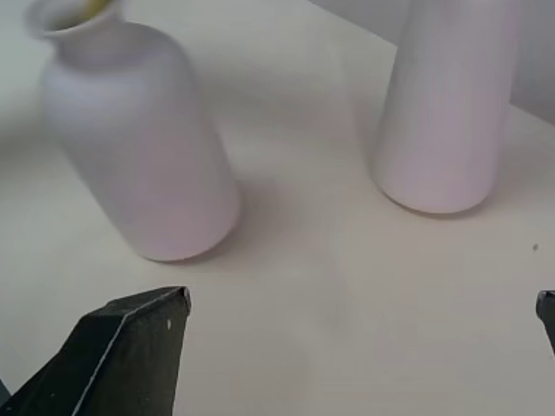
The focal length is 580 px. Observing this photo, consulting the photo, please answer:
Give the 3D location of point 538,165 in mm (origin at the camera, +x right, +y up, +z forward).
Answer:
(188, 31, 407)

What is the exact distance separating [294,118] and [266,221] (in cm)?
11.1

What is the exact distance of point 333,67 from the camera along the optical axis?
0.498 metres

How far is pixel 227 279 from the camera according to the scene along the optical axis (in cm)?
33.1

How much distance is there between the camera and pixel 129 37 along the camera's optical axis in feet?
0.846

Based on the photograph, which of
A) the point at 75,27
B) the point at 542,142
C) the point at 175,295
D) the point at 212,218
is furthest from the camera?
the point at 542,142

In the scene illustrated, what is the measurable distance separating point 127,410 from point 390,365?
236 mm

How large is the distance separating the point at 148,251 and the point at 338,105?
20.3 centimetres

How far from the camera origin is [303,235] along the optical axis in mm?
356

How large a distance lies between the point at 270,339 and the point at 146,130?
0.122m

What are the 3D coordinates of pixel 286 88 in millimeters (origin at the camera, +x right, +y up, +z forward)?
(8, 96, 474)

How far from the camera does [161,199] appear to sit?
300 mm

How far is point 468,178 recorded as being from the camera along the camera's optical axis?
34.4 cm

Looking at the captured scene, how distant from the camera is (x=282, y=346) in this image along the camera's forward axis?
298 millimetres

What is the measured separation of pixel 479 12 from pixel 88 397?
0.273m

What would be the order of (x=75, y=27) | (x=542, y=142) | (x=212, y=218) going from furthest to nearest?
(x=542, y=142), (x=212, y=218), (x=75, y=27)

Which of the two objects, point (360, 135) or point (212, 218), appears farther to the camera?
point (360, 135)

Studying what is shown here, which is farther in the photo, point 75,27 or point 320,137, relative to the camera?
point 320,137

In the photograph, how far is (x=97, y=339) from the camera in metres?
0.072

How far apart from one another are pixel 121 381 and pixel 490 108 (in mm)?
292

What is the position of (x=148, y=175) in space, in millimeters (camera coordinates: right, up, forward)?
(-63, 15, 290)

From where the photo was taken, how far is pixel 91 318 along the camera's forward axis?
0.076 meters

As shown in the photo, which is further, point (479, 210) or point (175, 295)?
point (479, 210)
